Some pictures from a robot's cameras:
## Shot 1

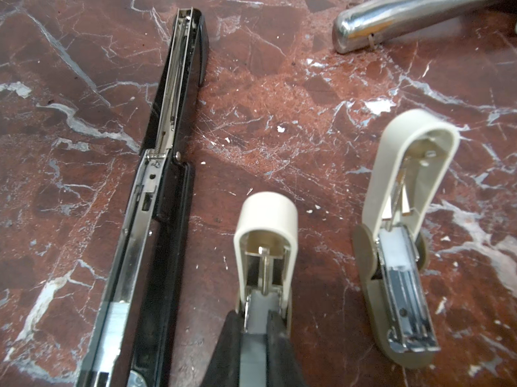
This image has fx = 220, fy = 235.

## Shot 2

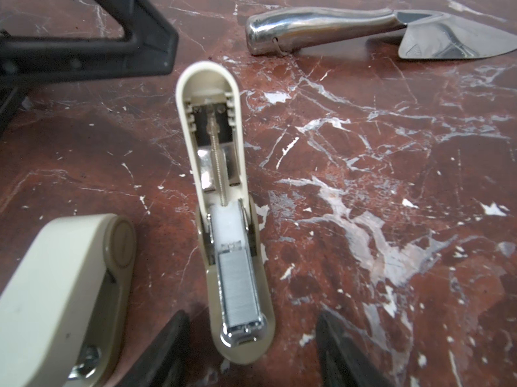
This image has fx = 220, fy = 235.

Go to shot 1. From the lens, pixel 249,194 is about 15.5cm away.
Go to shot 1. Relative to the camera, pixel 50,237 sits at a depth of 15.3cm.
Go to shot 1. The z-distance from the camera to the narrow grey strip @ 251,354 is 7.9cm.
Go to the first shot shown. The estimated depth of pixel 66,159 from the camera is 17.7cm.
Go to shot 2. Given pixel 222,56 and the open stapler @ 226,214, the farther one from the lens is pixel 222,56.
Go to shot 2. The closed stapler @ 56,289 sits 7.0cm from the camera.
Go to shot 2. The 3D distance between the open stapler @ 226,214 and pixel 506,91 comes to 26.3cm.
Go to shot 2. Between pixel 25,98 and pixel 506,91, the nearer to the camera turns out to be pixel 25,98.
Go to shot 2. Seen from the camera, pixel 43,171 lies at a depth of 13.6cm.
